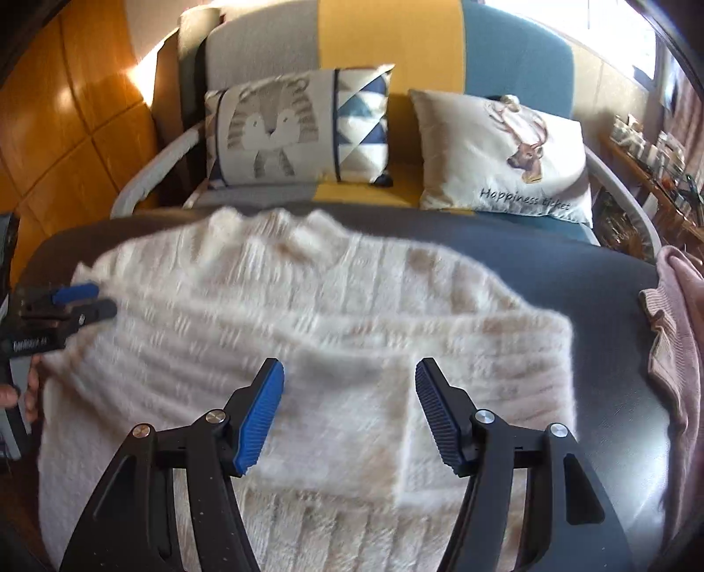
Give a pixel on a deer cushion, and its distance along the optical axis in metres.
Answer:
(506, 150), 0.458 metres

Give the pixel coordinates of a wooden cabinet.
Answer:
(66,132)

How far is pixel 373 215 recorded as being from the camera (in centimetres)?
26.1

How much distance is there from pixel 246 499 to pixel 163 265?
204mm

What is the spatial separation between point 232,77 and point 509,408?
917 mm

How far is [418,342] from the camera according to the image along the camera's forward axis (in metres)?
0.16

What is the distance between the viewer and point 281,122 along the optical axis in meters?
0.54

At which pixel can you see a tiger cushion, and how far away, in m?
[299, 128], 0.541 m

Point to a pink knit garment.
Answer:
(678, 317)

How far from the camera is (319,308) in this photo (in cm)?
17.7

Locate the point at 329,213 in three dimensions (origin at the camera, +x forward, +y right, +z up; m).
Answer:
(0.267, -0.018, 0.080)

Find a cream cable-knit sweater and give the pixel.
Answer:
(308,299)

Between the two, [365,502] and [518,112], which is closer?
[365,502]

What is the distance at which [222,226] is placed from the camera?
229 millimetres

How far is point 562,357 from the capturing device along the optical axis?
128 mm

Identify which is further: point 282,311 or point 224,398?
point 282,311

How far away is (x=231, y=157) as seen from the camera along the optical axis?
0.59 metres

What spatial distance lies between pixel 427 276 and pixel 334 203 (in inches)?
5.57

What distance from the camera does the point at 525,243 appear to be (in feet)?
0.77

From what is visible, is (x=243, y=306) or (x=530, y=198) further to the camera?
(x=530, y=198)

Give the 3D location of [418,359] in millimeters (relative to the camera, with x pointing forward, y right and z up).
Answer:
(149, 42, -39)

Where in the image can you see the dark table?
[594,286]

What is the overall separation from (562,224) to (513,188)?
0.644ft
